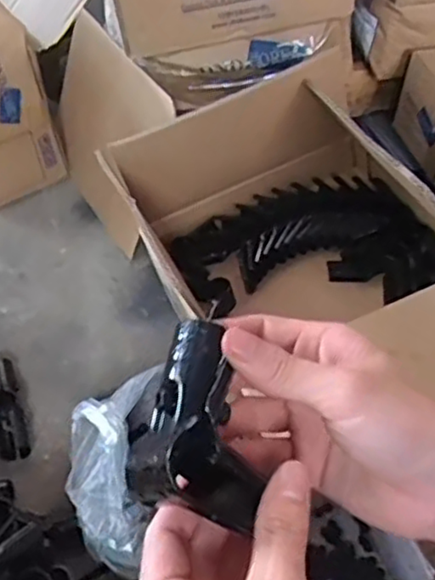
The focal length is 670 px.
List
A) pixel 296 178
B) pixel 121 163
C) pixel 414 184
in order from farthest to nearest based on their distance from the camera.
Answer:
1. pixel 296 178
2. pixel 121 163
3. pixel 414 184

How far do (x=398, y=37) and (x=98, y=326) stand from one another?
0.616m

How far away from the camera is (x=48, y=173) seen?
111.3 centimetres

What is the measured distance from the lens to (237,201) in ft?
2.957

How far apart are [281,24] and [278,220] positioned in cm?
27.0

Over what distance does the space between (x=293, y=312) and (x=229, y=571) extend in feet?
1.611

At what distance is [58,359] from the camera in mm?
919

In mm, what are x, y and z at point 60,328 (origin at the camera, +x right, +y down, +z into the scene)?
(-216, 52, 947)

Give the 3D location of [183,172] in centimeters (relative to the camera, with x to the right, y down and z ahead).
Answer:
(-4.2, -14.8, 83.5)

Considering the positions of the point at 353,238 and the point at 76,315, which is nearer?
the point at 353,238

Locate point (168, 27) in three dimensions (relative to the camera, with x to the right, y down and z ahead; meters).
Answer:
(-0.063, -0.344, 0.864)

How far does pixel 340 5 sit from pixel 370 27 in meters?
0.103

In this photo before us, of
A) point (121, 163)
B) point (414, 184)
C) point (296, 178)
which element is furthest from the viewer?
point (296, 178)

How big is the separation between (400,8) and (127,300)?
23.00 inches

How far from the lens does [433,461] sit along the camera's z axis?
29.9 centimetres

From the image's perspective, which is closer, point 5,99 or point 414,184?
point 414,184

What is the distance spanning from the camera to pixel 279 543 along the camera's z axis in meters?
0.280

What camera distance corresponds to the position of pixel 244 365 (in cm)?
31.1

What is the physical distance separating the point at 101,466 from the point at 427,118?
2.149 feet

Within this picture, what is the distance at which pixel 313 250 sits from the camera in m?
0.862

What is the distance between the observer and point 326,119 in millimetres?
870

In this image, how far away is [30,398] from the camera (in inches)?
34.93
